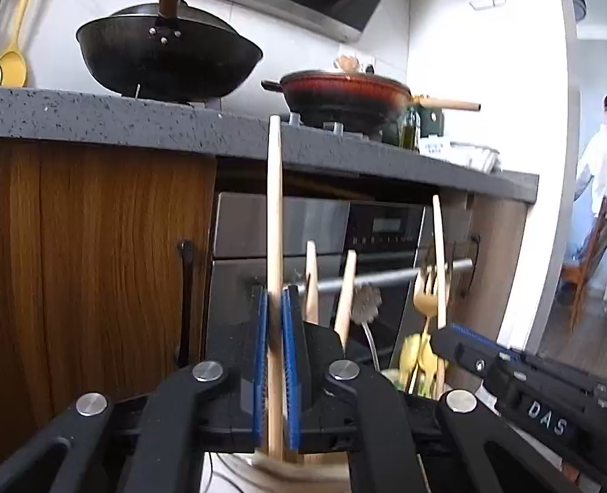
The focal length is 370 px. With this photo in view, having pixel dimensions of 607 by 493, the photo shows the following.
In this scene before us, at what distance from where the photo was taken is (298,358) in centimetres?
8.6

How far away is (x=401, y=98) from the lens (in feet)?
2.612

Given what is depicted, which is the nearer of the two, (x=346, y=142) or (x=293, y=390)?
(x=293, y=390)

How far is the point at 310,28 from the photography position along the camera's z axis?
1031 millimetres

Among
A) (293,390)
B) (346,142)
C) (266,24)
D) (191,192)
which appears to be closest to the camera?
(293,390)

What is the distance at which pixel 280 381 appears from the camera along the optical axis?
0.118 metres

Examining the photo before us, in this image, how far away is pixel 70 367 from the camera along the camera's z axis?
33.3cm

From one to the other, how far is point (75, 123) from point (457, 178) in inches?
24.52

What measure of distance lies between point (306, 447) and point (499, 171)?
4.076 ft

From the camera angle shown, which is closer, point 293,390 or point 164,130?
point 293,390

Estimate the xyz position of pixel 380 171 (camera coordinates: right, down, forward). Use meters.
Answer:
(0.109, -0.102, 0.506)

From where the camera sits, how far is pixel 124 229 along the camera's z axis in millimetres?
340

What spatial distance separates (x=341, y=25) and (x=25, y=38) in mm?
926

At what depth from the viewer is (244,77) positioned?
0.650m

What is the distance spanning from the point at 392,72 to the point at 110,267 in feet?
4.280

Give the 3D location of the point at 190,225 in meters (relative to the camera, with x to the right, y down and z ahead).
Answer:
(-0.120, -0.021, 0.384)

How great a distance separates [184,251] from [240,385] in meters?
0.314

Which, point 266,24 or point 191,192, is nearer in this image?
point 191,192

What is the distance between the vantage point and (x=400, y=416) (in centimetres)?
6.8

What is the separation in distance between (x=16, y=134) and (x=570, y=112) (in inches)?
52.28

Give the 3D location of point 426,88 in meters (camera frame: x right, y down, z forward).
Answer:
(0.487, -0.596, 1.292)

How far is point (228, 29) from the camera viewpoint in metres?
0.539

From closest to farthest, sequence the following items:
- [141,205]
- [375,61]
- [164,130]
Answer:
[164,130], [141,205], [375,61]
